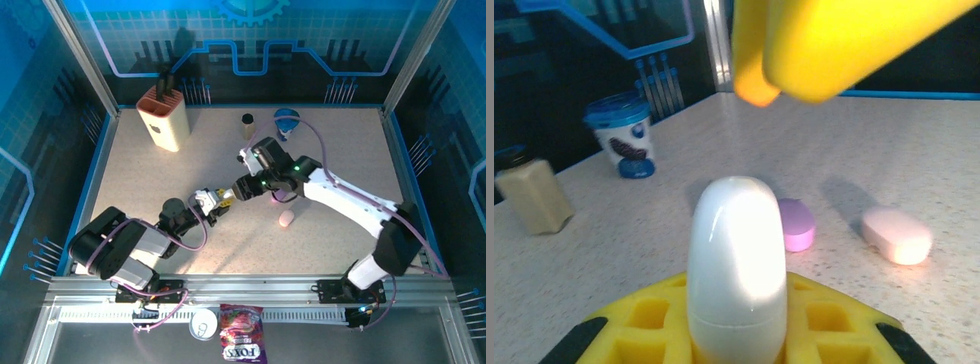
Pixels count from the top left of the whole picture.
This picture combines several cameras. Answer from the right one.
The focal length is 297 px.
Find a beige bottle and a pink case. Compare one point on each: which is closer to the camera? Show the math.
Beige bottle: at (531, 197), depth ≈ 32.8 cm
Pink case: at (896, 236), depth ≈ 24.0 cm
Depths: 24.0 < 32.8
Closer to the camera: pink case
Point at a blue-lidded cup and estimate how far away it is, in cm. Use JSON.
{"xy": [619, 144], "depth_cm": 41.2}
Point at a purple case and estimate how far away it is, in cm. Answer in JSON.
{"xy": [796, 224], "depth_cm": 27.1}
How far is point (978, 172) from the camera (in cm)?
33.6
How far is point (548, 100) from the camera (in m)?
0.517
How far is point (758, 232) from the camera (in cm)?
5.5
